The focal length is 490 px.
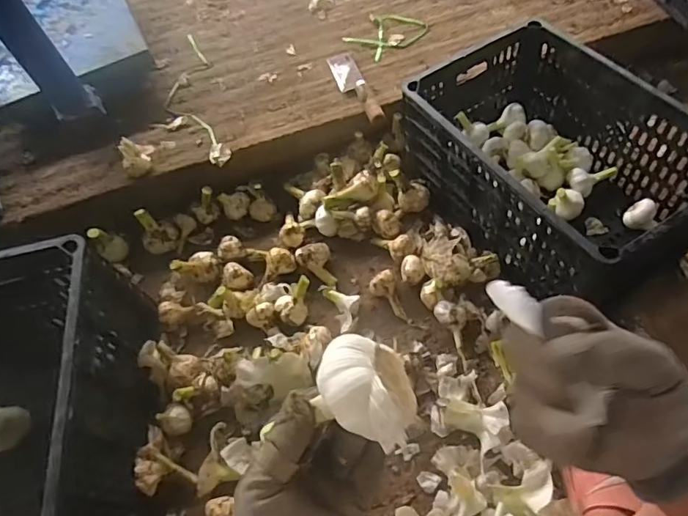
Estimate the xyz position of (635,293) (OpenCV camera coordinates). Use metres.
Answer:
(0.483, 0.059, 0.779)

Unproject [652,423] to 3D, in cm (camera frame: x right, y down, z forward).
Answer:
(15.4, 8.3, 23.5)

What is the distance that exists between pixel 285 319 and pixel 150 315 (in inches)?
9.39

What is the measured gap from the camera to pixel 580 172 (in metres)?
0.84

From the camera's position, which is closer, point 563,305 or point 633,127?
point 563,305

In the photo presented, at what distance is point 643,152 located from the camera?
0.77 m

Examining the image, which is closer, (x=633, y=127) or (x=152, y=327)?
(x=633, y=127)

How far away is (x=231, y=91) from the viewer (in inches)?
41.28

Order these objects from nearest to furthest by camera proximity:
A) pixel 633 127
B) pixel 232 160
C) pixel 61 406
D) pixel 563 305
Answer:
pixel 563 305, pixel 61 406, pixel 633 127, pixel 232 160

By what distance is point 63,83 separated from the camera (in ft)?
2.93

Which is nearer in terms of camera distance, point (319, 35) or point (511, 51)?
point (511, 51)

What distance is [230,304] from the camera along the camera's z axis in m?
0.85

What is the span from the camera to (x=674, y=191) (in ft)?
2.48

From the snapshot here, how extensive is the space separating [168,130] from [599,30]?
0.92 m

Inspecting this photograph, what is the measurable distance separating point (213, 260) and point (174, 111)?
1.170 feet

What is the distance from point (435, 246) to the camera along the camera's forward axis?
2.801 feet

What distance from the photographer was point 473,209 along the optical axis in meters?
0.82

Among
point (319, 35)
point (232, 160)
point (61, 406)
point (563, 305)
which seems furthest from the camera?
point (319, 35)

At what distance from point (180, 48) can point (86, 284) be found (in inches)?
27.08

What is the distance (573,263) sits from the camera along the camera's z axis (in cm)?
63.7

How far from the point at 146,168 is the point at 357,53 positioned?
1.616 ft

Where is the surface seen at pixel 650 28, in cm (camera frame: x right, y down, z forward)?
(64.0, -47.9, 97.8)

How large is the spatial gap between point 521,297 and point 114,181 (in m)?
0.91
